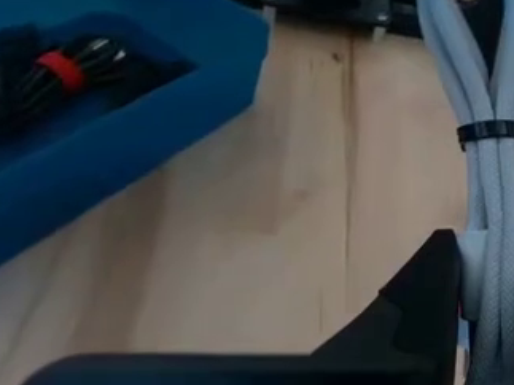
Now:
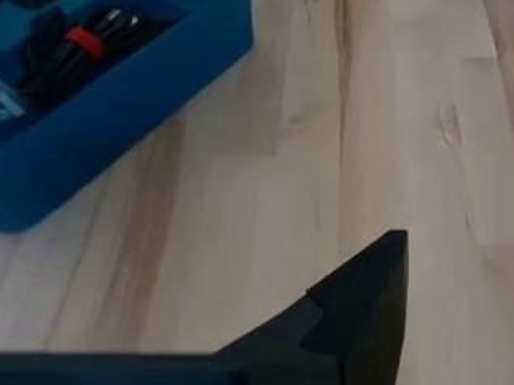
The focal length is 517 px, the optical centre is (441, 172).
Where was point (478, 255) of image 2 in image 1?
hidden
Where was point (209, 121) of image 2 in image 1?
[198, 183]
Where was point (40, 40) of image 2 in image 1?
[7, 60]
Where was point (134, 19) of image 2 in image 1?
[121, 53]
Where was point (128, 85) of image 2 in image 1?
[120, 133]
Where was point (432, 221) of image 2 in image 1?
hidden
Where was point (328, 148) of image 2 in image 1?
[333, 233]
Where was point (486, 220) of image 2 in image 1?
hidden
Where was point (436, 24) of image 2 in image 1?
[445, 112]
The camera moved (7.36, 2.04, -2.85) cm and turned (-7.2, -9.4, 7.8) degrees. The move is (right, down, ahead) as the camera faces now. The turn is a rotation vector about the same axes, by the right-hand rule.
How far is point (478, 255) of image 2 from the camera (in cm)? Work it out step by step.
In image 1: hidden, so can't triangulate
Depth ≈ 34.4 cm
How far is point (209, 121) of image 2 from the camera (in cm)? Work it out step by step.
In image 1: (198, 183)
Lens distortion: small
Without the rotation = (198, 183) rotated by (7.2, 9.4, -7.8) degrees = (294, 145)
Disparity in x = 294 − 209 = 85 px
Pixels from centre = 294 − 441 = -147 px
Depth = (focal length × move right − pixels from centre × move ahead) ÷ disparity = (517 × 7.36 − (-147) × (-2.85)) ÷ 85 = (3805.12 − 418.95) ÷ 85 = 3386.17 ÷ 85 = 39.8 cm
